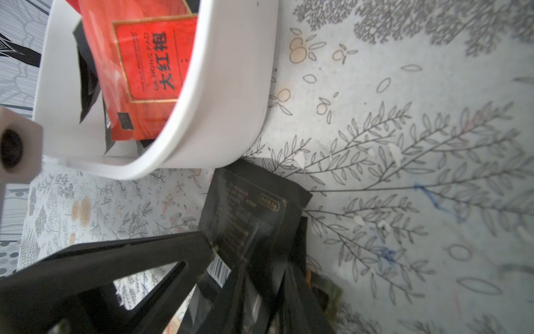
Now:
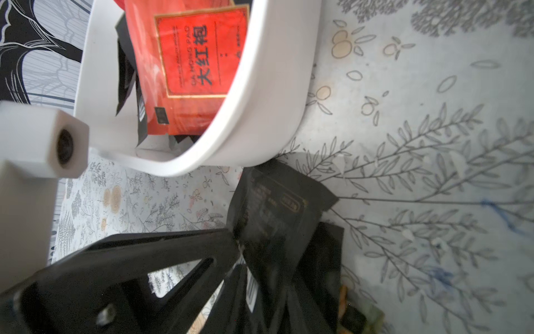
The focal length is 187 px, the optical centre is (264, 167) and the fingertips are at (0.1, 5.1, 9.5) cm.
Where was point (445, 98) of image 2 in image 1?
[383, 97]
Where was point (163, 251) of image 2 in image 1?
[128, 257]
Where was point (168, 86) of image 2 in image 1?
[130, 92]
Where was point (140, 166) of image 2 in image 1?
[103, 171]
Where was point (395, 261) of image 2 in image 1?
[350, 245]
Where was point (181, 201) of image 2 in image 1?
[154, 207]
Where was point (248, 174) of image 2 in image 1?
[219, 176]
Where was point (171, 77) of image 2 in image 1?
[133, 82]
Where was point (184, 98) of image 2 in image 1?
[147, 103]
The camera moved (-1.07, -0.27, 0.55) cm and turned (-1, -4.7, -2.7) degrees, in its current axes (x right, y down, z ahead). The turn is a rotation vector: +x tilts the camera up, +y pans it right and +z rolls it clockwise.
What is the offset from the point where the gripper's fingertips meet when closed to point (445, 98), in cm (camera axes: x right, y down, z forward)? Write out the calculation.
Same point in image 1: (383, 97)
Lens distortion: small
Corrected for the turn = (383, 97) rotated by (1, 4.7, 2.7) degrees = (410, 95)
Disparity in x = 410 - 445 = -35 px
Pixels from centre = 410 - 264 = 146 px
Depth = (focal length · move right - pixels from centre · move ahead) / disparity = (187 · (-1.07) - 146 · 0.55) / (-35) = (-200.09 - 80.3) / (-35) = -280.39 / (-35) = 8.0 cm
Right of the camera ≈ 7.8 cm
Down from the camera ≈ -2.7 cm
From the fingertips = (right, down, depth) - fingertips = (7.8, -2.7, 8.0) - (0.1, 5.1, 9.5) = (7.7, -7.8, -1.5) cm
Between the fingers? no
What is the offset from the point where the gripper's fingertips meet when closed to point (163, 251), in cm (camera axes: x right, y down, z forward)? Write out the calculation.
Same point in image 1: (128, 257)
Lens distortion: small
Corrected for the turn = (128, 257) rotated by (1, 4.7, 2.7) degrees = (147, 243)
Disparity in x = 147 - 163 = -16 px
Pixels from centre = 147 - 264 = -117 px
Depth = (focal length · move right - pixels from centre · move ahead) / disparity = (187 · (-1.07) - (-117) · 0.55) / (-16) = (-200.09 - (-64.35)) / (-16) = -135.74 / (-16) = 8.5 cm
Right of the camera ≈ -4.6 cm
Down from the camera ≈ 3.6 cm
From the fingertips = (right, down, depth) - fingertips = (-4.6, 3.6, 8.5) - (0.1, 5.1, 9.5) = (-4.7, -1.5, -1.0) cm
Between the fingers? maybe
